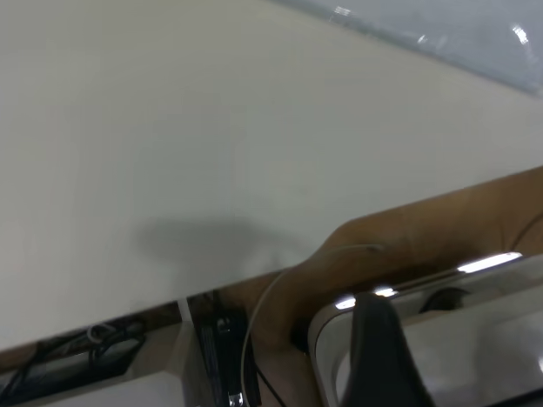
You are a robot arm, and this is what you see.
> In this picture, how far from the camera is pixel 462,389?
around 761 mm
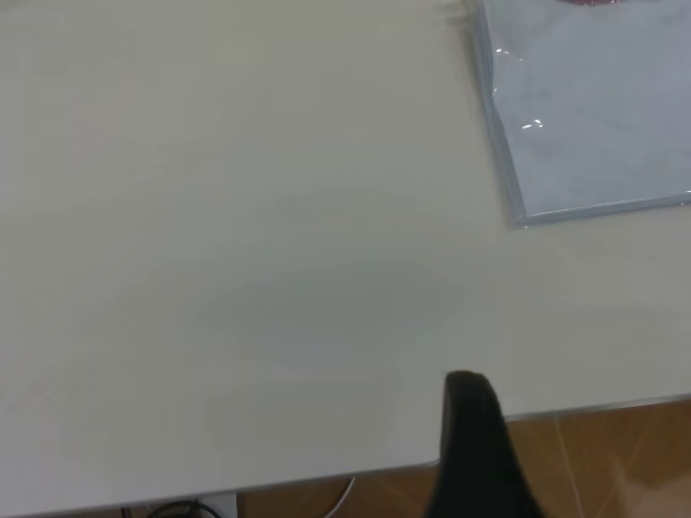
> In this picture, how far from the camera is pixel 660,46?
around 617 mm
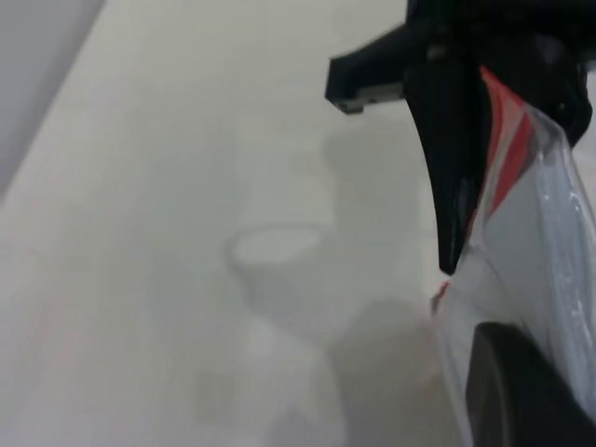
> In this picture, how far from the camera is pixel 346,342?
around 315 mm
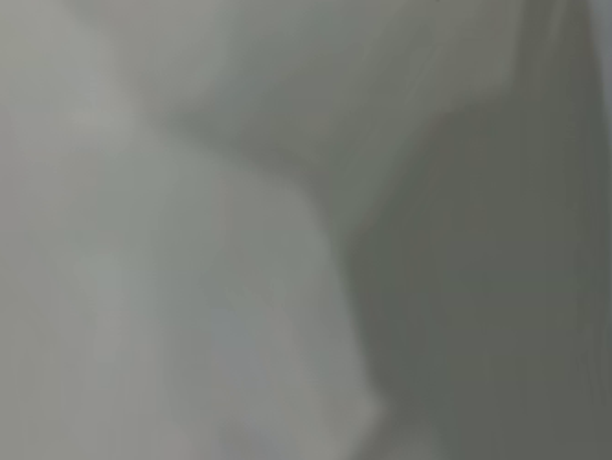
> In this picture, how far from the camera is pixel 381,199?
around 298 mm
